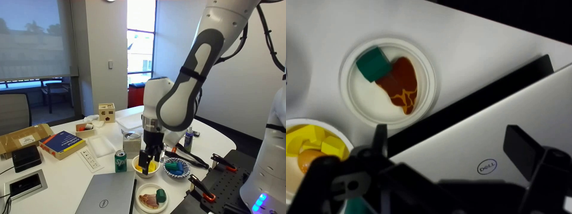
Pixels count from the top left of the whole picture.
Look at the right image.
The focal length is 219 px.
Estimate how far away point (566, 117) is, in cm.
35.0
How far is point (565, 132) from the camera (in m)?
0.363
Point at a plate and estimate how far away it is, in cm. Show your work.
Pixel: (363, 101)
Edge pixels: (354, 49), (422, 117)
Size in the image = √((422 - 354)² + (117 - 49)²) = 96 px
Physical size ≈ 15.4 cm
Distance from the camera = focal length × physical size / size in the image = 219 × 15.4 / 96 = 35.1 cm
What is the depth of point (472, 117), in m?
0.324
